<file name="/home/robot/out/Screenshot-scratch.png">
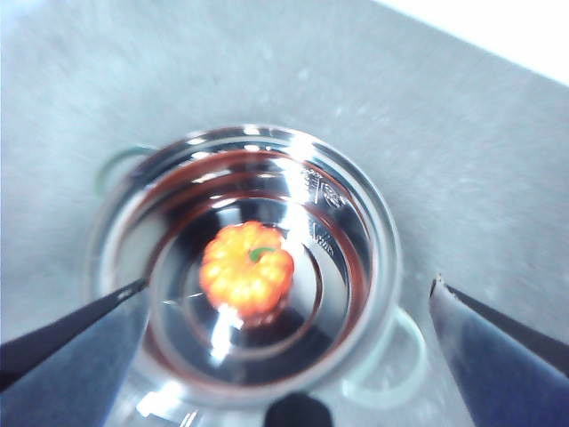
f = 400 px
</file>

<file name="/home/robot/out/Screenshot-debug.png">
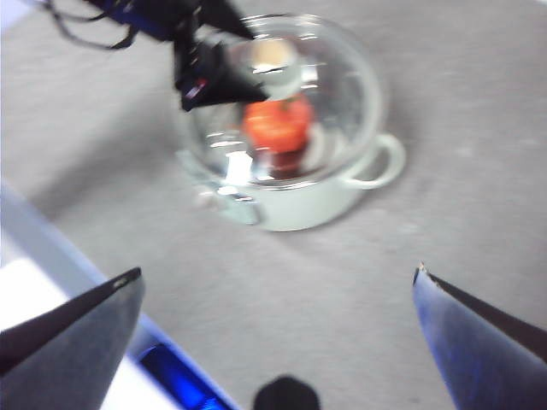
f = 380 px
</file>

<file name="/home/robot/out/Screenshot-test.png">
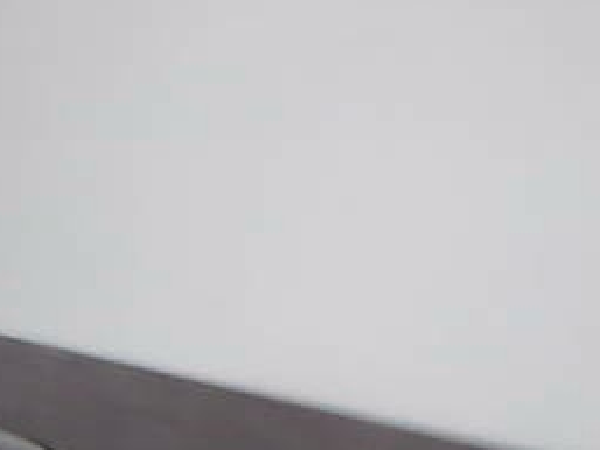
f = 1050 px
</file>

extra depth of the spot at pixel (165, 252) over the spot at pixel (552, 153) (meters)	0.154
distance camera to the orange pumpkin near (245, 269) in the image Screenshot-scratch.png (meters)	0.325
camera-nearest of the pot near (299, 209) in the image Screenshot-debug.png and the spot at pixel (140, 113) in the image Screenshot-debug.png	pot near (299, 209) in the image Screenshot-debug.png
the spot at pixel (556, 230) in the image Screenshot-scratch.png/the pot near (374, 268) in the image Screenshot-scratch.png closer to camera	pot near (374, 268) in the image Screenshot-scratch.png
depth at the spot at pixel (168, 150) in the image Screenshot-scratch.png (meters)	0.352
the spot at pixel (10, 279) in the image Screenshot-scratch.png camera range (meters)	0.432
